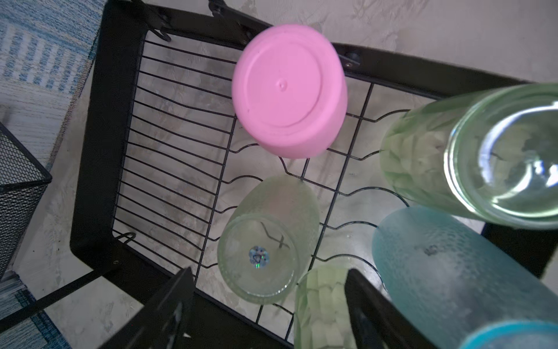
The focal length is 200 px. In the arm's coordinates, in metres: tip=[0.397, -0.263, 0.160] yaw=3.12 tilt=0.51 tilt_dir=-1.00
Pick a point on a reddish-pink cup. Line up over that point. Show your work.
Reddish-pink cup: at (289, 86)
Spot straight below the gripper: (278, 256)
Gap right in the image ≈ 0.008 m
Gap up in the image ≈ 0.090 m
Image right, in the arm's axes = (cos(yaw), sin(yaw)) = (cos(3.12), sin(3.12)) = (-1.000, 0.022)
Image up, in the arm's axes = (-sin(yaw), cos(yaw)) = (-0.022, -1.000)
Move = gap right × image right + gap up × image up = 0.008 × (-1.000, 0.022) + 0.090 × (-0.022, -1.000) = (-0.010, -0.090) m
New position = tip + move = (0.397, -0.263) + (-0.010, -0.090) = (0.387, -0.353) m
Distance to move = √((-0.010)² + (-0.090)²) = 0.091 m
Lined up to begin with (within 0.02 m)? 0.091 ≥ 0.02, so no
